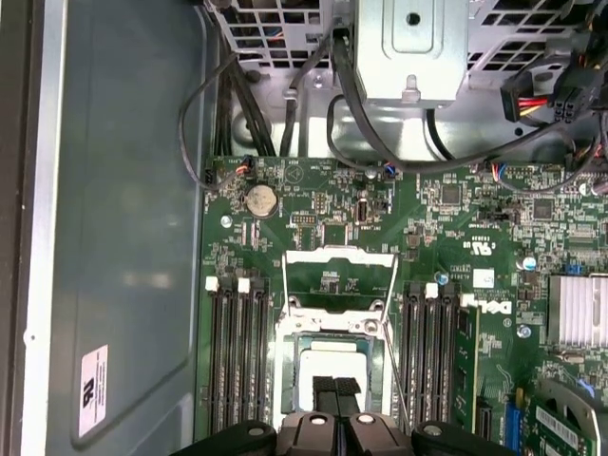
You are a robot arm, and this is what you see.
Find the depth of the thin lever located at 394,366. Use inches. A rough figure will do. Just the number. 9
Guess how far the cover located at 338,256 is from the lens. Use inches. A rough figure will do. Just the number. 10
What's the spatial distance between the coin battery located at 259,199 and the surface at 593,24? Use inches. A rough figure will do. Just the number. 7
Could you estimate how far the white label located at 93,389 is from the camera? Use inches. A rough figure will do. Just the number. 6
Need depth of the surface at 593,24 from the camera. Use inches. A rough figure will do. Just the number. 7
